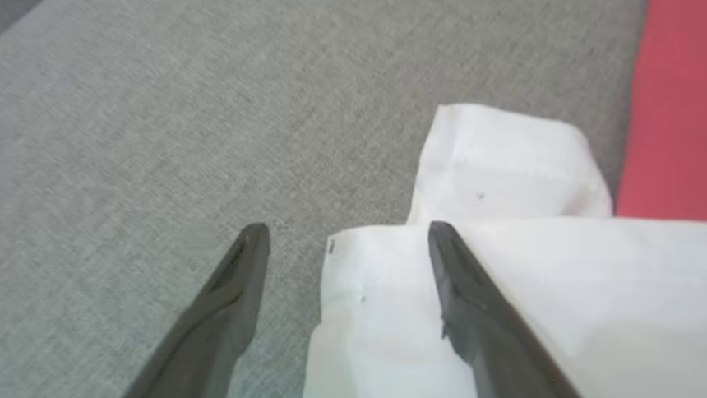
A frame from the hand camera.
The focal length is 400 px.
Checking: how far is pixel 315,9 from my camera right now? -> Its depth is about 15.3 cm.
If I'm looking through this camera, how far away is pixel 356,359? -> Roughly 9.7 cm.
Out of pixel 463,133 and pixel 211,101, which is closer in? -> Pixel 463,133 is closer to the camera.
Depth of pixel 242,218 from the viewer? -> 12.4 cm.
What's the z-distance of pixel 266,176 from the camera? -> Approximately 12.9 cm.
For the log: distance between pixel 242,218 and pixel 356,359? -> About 5.5 cm.
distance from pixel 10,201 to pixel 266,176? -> Straight line: 9.0 cm.
